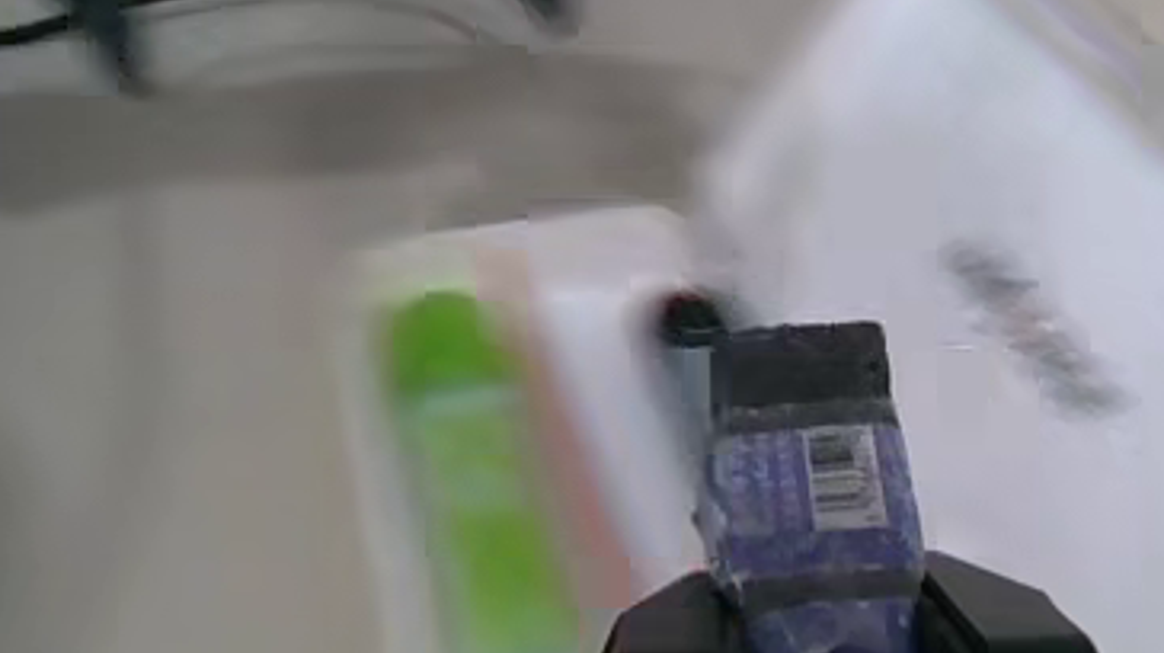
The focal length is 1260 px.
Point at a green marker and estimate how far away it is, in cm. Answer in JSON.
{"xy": [446, 363], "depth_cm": 29.1}
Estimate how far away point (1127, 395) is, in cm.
21.2
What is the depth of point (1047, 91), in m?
0.243
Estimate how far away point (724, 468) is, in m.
0.095
